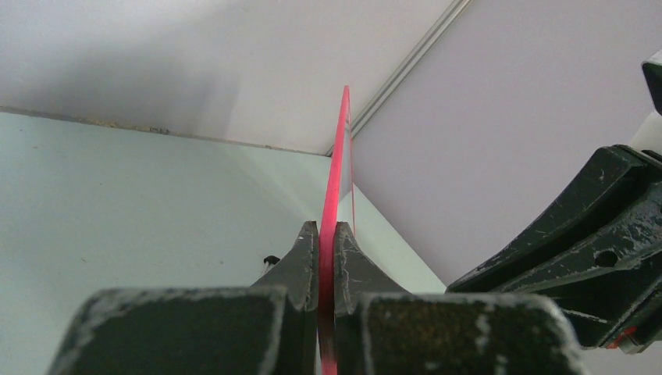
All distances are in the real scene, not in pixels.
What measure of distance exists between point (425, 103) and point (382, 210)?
0.32 meters

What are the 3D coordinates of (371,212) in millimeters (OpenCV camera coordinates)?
(101, 67, 900)

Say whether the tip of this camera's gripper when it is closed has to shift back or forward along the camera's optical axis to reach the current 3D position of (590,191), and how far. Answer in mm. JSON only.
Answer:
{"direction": "forward", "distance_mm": 29}

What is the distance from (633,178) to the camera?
16.9cm

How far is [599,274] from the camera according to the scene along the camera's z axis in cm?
16.2

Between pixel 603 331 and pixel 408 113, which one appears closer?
pixel 603 331

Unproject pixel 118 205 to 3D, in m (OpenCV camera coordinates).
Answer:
(-0.245, 0.021, 0.380)

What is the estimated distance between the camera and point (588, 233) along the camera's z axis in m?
0.18

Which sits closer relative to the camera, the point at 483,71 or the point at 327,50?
the point at 327,50

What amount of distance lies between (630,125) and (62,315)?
97.4 cm

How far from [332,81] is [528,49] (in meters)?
0.47

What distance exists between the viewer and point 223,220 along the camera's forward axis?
1.577 ft

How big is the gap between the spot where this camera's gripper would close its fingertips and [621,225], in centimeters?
14.2

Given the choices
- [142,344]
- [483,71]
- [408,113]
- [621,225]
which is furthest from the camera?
[408,113]

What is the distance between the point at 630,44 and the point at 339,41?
612 mm

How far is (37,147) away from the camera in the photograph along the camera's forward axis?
0.37 metres

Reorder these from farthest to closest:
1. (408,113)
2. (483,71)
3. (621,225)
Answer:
(408,113) > (483,71) > (621,225)

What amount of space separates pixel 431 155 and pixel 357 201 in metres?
0.23

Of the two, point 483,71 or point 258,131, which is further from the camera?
point 483,71

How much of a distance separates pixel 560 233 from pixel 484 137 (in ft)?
2.35

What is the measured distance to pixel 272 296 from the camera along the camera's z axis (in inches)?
1.56

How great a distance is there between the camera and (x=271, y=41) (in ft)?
1.90

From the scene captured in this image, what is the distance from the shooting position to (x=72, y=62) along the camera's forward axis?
407 mm

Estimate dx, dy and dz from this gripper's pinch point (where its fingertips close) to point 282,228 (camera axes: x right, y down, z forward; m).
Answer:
(-0.083, 0.049, 0.417)

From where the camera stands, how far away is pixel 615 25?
27.98 inches

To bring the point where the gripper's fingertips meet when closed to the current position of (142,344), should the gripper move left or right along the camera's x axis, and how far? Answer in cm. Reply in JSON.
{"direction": "left", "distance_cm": 1.7}

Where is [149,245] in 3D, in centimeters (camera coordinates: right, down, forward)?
(-20.3, 6.4, 36.8)
